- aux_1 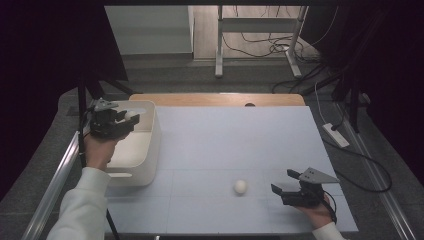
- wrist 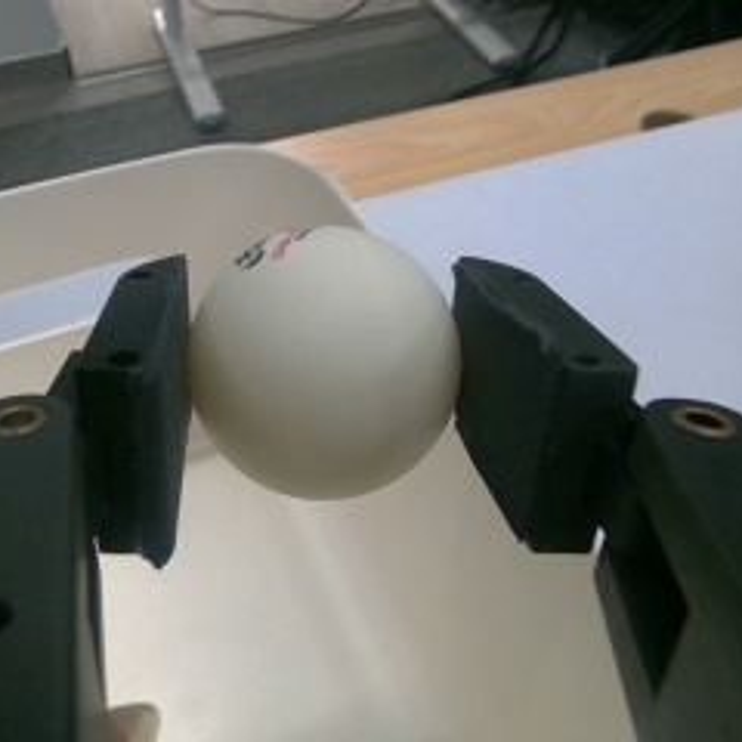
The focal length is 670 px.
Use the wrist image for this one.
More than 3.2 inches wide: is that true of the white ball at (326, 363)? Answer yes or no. No.
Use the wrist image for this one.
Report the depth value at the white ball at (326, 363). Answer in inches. 3.8
